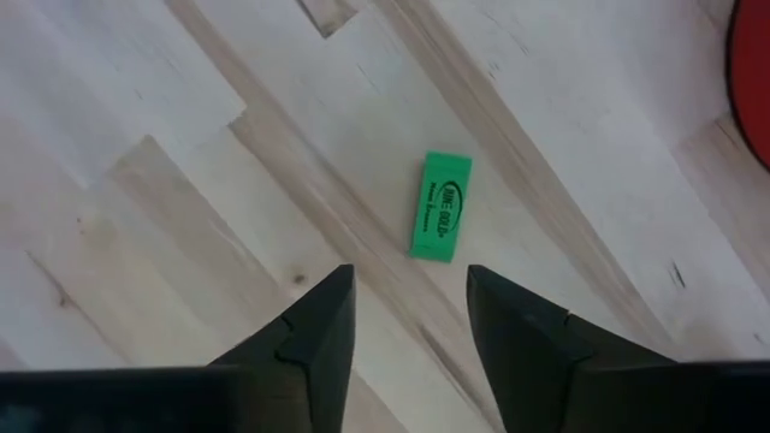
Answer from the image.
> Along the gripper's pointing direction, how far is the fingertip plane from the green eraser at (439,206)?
roughly 6.5cm
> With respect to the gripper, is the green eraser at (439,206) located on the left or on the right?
right
